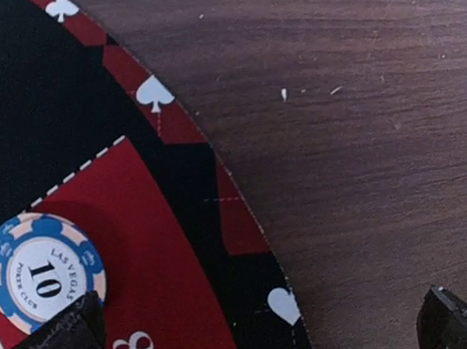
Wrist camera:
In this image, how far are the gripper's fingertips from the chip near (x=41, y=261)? The Euclidean distance from the gripper fingertips to the chip near (x=41, y=261) is 2.8 in.
